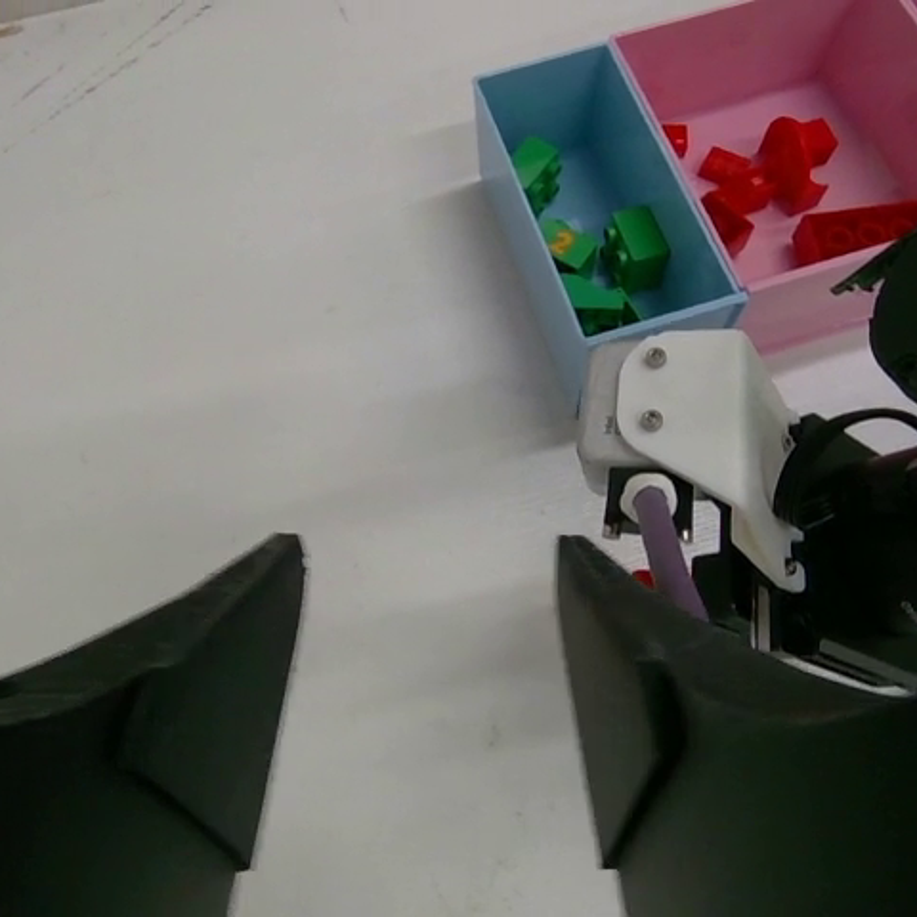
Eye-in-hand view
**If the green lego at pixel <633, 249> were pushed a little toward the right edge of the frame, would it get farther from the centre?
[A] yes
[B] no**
[A] yes

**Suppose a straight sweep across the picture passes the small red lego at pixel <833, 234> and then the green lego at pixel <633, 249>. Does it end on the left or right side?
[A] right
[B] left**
[B] left

